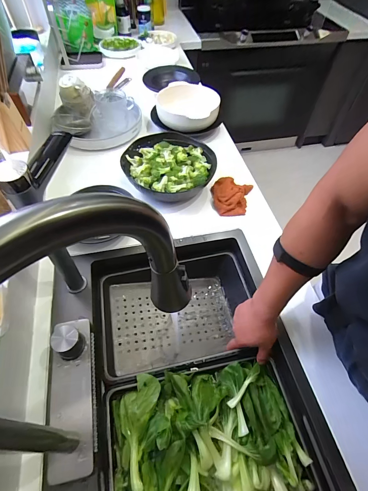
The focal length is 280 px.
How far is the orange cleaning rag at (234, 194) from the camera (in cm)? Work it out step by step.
Edge pixels: (210, 189), (252, 189)
Actual size ≈ 11.5 cm
Size in the image = 252 - 210 = 42 px
Depth = focal length · actual size / size in the image = 280 · 11.5 / 42 = 76.7 cm
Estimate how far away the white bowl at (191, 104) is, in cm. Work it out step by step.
Edge pixels: (155, 105), (220, 105)
Actual size ≈ 22.2 cm
Size in the image = 220 - 155 = 65 px
Depth = focal length · actual size / size in the image = 280 · 22.2 / 65 = 95.6 cm
